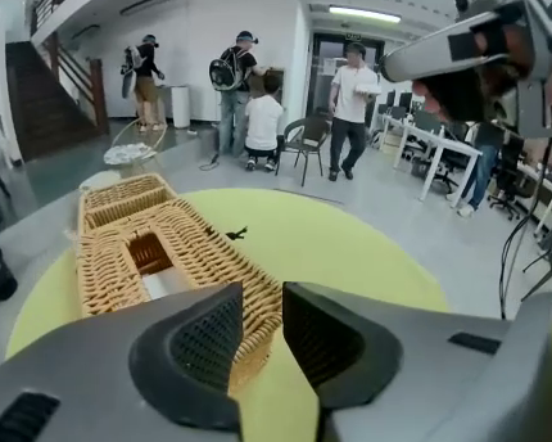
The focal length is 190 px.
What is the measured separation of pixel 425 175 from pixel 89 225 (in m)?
3.784

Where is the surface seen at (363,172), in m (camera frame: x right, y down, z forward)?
(1.325, -0.687, 2.710)

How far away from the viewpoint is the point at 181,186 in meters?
1.870

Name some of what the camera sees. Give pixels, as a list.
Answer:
- box (158, 244)

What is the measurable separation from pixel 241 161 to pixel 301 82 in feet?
7.313

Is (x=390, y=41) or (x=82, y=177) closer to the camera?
(x=82, y=177)

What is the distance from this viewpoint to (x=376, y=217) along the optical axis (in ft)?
5.955

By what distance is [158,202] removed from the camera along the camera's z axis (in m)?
0.262

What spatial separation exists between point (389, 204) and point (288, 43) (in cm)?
272.6

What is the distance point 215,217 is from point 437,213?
2603 millimetres

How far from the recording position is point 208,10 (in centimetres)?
188.5

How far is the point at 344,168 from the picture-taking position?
244.2cm

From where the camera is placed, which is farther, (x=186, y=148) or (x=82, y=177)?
(x=186, y=148)

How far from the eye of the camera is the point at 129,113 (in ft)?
10.845

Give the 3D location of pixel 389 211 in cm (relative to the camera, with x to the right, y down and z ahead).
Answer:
(121.5, -7.3, 193.4)

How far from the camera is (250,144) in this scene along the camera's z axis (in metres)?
2.179

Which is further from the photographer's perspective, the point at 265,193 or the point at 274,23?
the point at 274,23

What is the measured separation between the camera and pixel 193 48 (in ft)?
7.549
